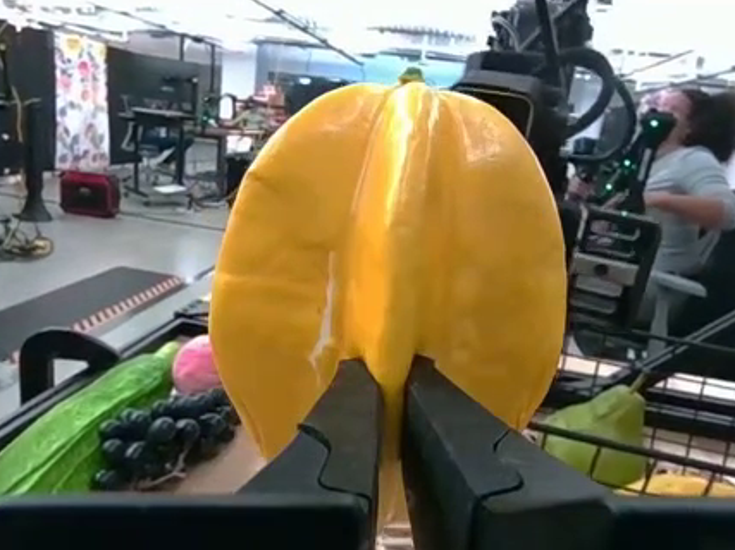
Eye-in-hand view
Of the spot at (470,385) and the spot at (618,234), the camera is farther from the spot at (618,234).
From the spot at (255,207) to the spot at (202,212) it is 5.49 meters.
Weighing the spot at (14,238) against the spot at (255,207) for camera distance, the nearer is the spot at (255,207).
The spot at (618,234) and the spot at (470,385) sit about 0.21 meters from each other.
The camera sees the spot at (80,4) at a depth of 5.08 meters.
